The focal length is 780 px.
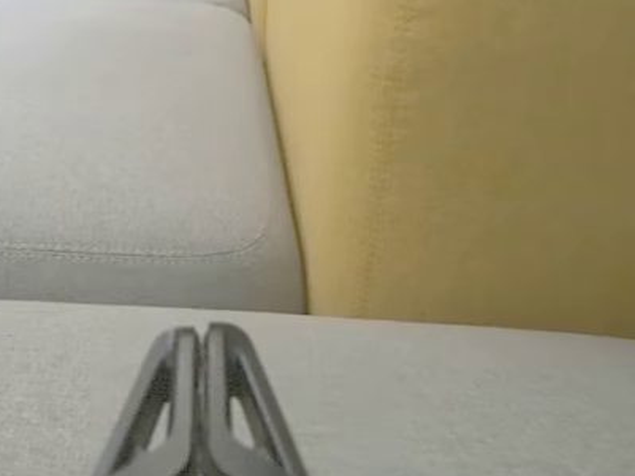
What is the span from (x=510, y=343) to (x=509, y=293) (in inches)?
4.09

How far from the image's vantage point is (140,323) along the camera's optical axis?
41.6cm

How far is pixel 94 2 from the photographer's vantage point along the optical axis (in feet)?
4.502

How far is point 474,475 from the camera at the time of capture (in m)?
0.322

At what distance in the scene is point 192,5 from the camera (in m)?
1.473

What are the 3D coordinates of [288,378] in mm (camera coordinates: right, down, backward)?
(-14, 68, -376)

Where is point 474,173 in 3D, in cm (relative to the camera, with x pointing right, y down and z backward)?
(9.7, -4.0, -52.0)

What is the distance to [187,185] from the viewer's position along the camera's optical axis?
2.187ft

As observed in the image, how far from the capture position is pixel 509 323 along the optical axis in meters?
0.566

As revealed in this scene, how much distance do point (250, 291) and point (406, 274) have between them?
0.127 meters

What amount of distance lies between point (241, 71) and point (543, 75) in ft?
2.132

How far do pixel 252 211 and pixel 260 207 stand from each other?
0.014 metres

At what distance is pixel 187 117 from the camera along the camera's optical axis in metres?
0.816

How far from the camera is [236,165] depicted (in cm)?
73.9

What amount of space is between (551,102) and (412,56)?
8.7 cm

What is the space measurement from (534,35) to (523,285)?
0.544 ft

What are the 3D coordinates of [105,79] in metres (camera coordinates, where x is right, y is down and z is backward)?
(-0.245, -0.184, -0.889)

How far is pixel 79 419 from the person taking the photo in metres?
0.316
